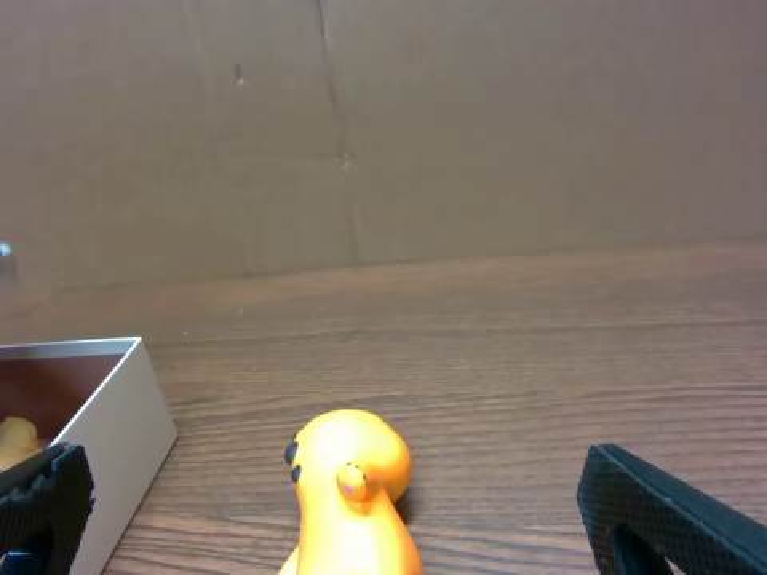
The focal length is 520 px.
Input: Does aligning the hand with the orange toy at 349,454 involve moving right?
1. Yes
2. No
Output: 1
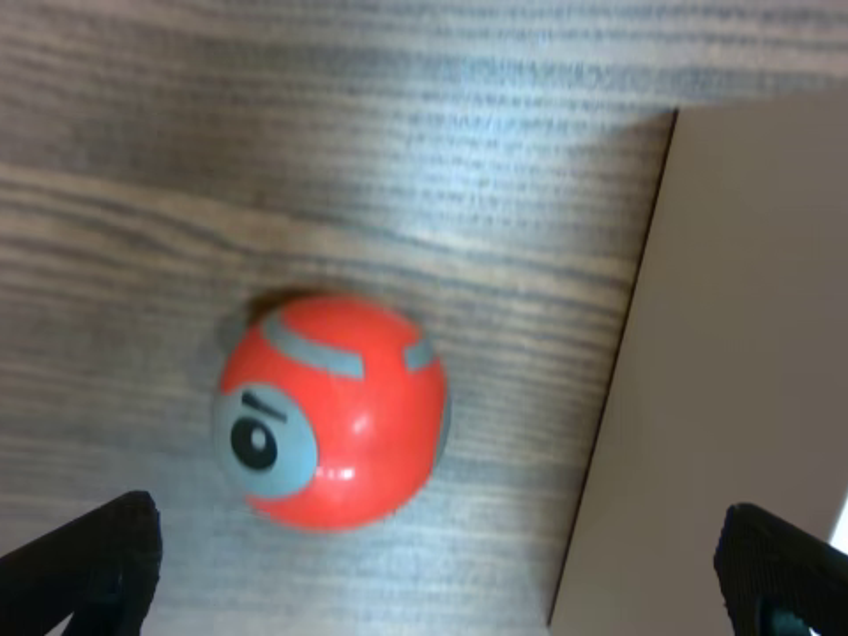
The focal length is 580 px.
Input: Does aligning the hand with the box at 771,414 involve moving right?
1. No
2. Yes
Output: 2
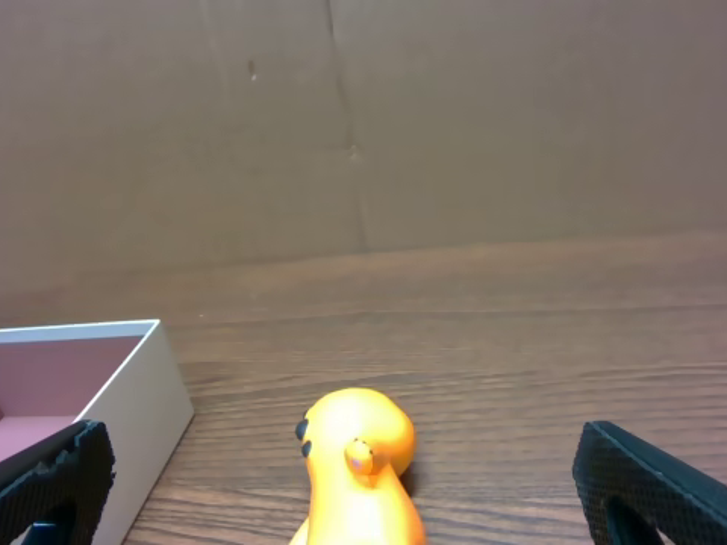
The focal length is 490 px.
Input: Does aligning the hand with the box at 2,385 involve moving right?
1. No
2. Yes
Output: 1
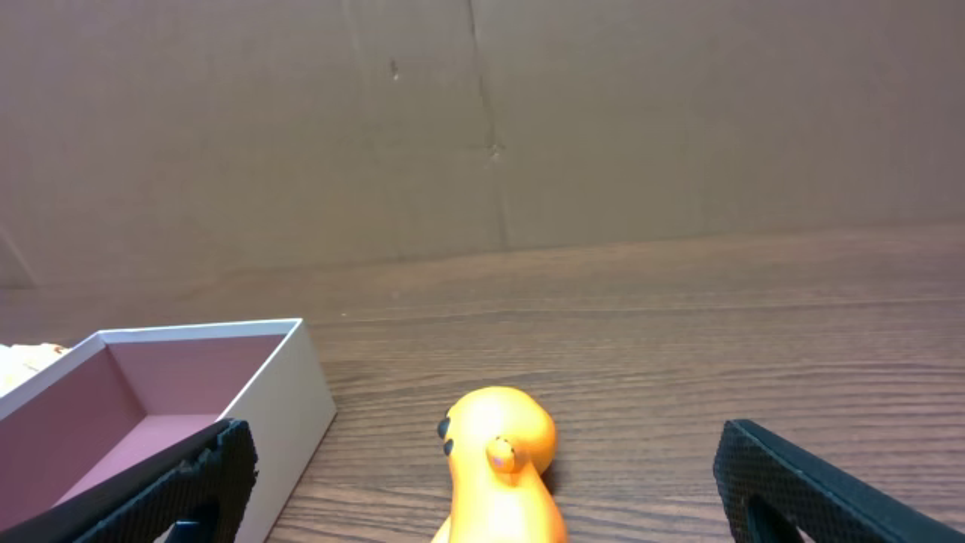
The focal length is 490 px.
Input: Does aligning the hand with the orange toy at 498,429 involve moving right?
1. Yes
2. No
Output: 1
